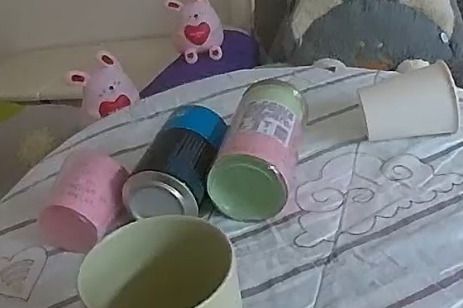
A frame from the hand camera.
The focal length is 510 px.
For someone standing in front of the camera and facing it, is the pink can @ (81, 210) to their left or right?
right

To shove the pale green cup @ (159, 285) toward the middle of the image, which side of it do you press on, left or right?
left

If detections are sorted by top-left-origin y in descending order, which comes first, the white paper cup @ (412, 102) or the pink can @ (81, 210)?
the pink can

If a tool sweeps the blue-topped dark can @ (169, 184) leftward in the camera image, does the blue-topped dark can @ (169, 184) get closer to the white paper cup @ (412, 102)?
no

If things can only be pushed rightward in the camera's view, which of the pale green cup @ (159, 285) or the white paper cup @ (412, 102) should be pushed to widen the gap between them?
the white paper cup

